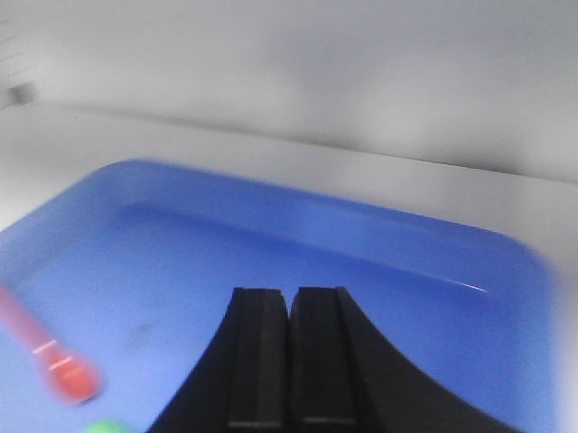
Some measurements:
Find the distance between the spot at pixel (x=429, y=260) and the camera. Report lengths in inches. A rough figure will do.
I'd say 11 inches.
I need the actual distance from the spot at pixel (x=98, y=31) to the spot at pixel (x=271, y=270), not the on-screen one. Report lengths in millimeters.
366 millimeters or so.
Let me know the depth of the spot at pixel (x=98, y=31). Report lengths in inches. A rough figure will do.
About 20 inches from the camera.
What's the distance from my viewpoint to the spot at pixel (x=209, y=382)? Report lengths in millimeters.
The camera is 80 millimeters from the spot at pixel (x=209, y=382).
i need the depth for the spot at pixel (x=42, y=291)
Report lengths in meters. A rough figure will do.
Close to 0.30 meters.
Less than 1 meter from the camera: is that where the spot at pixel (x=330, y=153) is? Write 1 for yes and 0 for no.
1
